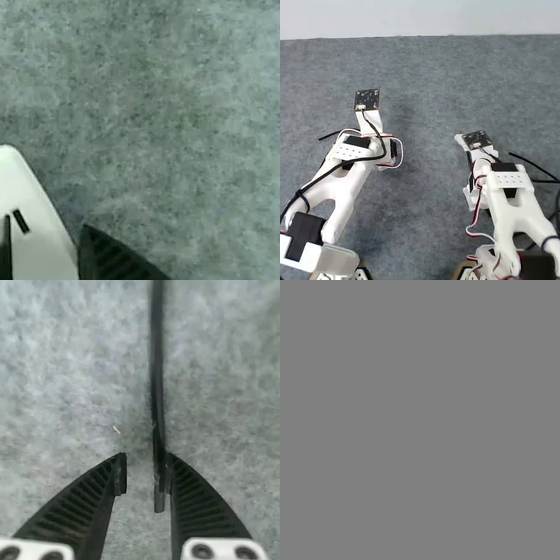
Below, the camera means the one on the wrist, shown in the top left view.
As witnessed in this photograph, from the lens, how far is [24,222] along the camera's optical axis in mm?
125

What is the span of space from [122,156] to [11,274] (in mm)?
48

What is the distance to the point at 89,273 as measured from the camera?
10.9 centimetres

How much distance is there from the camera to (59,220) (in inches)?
5.06

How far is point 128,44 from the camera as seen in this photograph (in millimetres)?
147

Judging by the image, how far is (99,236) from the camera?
0.12m

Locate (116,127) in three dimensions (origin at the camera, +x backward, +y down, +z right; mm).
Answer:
(-146, -4, -7)

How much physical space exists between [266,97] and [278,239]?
4.3 centimetres

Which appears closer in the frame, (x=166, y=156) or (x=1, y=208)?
(x=1, y=208)

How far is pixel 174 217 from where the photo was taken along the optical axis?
0.498 ft

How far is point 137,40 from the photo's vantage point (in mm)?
148

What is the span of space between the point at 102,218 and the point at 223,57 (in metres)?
0.06

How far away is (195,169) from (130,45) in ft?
0.13

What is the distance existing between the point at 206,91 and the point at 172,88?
1.0 cm

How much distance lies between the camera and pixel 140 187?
14.9 centimetres

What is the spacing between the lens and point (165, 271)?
0.15 metres

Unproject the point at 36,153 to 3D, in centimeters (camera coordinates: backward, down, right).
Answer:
(-13.9, 0.4, -2.9)

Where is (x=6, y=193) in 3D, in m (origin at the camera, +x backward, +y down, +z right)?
(-0.124, 0.014, -0.033)

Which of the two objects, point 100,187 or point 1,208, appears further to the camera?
point 100,187

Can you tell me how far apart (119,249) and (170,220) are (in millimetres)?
38

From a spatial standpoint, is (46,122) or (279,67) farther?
(279,67)
